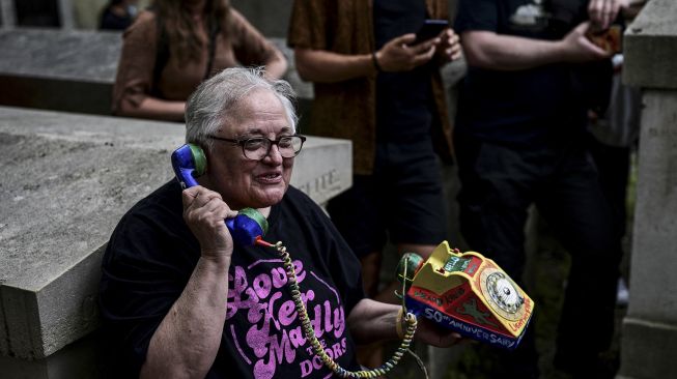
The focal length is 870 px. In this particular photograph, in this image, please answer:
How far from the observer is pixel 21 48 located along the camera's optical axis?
5.75 metres

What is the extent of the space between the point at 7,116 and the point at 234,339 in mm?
1977

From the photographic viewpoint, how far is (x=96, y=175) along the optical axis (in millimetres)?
2791

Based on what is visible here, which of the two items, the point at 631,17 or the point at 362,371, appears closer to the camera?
the point at 362,371

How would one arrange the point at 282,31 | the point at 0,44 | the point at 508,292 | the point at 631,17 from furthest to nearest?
the point at 282,31 > the point at 0,44 > the point at 631,17 > the point at 508,292

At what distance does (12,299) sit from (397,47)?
6.15 ft

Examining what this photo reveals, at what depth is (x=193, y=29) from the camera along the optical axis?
12.4 ft

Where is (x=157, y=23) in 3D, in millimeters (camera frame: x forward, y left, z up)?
(3707, 772, 708)

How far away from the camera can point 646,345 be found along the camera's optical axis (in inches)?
138

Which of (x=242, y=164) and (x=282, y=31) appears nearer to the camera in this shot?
(x=242, y=164)

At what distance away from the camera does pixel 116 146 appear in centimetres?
304

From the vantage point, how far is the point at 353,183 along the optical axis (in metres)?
3.78

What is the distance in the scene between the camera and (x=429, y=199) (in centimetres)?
377

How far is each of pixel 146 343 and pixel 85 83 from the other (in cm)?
321

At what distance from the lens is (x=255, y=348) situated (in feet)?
7.41

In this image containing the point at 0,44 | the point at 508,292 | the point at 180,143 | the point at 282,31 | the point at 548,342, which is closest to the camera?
the point at 508,292

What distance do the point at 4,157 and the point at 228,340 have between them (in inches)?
48.9

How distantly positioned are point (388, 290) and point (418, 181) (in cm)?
60

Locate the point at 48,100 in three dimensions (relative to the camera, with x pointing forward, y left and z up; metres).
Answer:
(5.20, 1.73, 0.53)

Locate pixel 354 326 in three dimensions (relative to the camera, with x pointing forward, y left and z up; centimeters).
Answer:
(266, -5, -42)

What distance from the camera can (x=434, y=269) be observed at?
2271 mm

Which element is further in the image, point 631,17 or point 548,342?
point 548,342

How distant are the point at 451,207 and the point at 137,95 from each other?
175 centimetres
